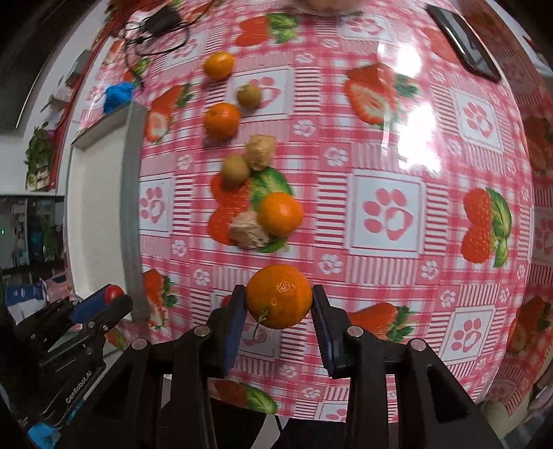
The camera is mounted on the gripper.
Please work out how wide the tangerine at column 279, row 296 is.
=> Around 34 millimeters.
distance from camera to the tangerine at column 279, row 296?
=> Around 100 millimeters.
